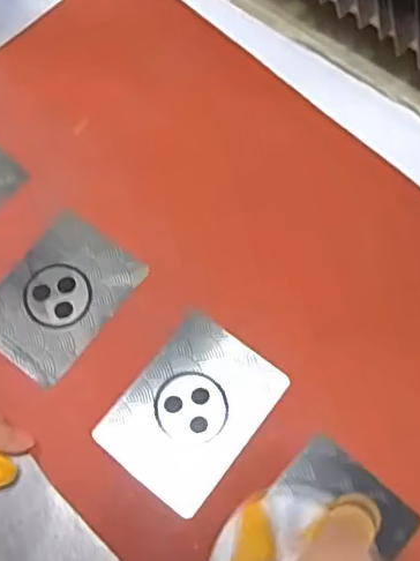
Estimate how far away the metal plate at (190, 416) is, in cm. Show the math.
Opposite edges: (243, 342), (136, 480)
Physical span ≈ 9.0 cm
Span in pixels = sqrt((243 - 136)^2 + (480 - 342)^2) = 175 px
Focal length ≈ 670 px
Depth = focal length * physical span / span in pixels = 670 * 9.0 / 175 = 34.5 cm
